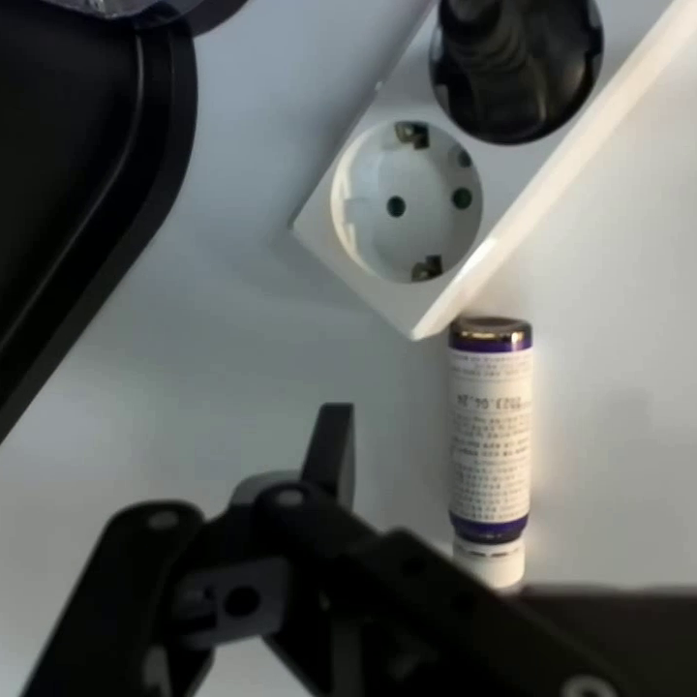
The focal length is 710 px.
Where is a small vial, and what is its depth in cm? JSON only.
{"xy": [491, 340], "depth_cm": 19.3}
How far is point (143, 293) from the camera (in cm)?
25.4
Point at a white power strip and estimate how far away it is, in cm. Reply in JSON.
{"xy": [431, 196], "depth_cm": 18.9}
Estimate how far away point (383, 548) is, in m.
0.095
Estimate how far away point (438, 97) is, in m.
0.165
